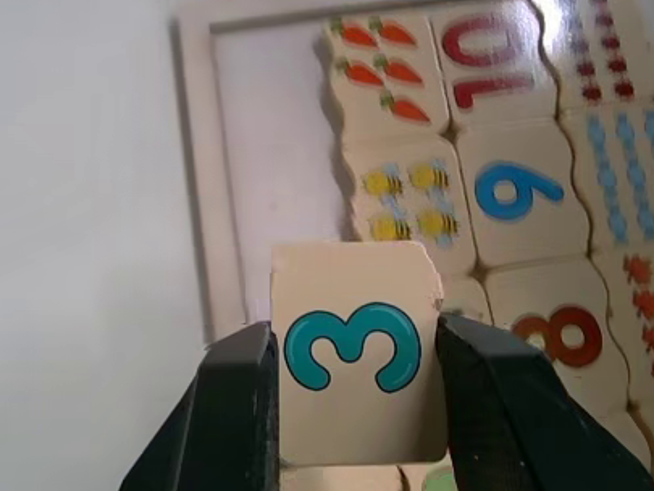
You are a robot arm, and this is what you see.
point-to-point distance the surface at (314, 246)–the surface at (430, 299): 20 millimeters.
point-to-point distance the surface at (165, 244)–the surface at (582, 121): 109 millimeters.
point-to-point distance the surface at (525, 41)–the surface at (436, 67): 25 millimeters.
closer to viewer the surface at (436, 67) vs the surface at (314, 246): The surface at (314, 246).
